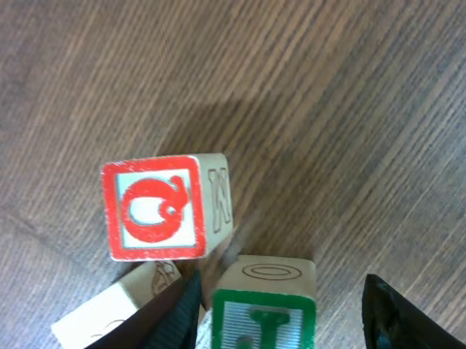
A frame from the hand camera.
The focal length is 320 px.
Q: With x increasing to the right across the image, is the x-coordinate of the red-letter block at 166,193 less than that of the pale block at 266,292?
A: yes
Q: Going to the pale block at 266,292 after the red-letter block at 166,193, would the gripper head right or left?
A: right
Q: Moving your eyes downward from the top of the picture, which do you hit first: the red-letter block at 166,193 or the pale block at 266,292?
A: the red-letter block
